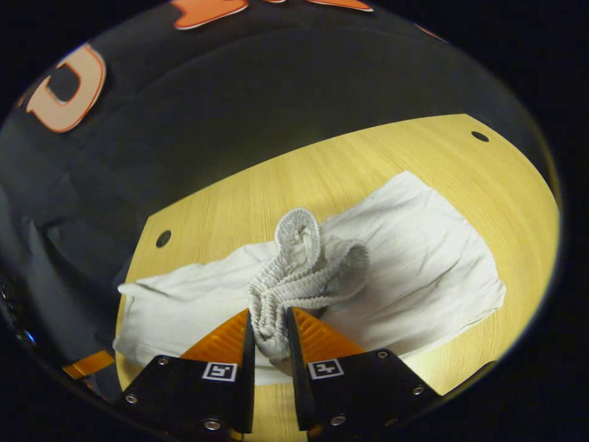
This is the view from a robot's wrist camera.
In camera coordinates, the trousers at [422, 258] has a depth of 162 millimetres.
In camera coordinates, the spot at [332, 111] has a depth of 376 millimetres.
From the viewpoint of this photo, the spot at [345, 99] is 346 millimetres away.
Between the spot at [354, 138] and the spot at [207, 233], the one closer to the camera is the spot at [207, 233].
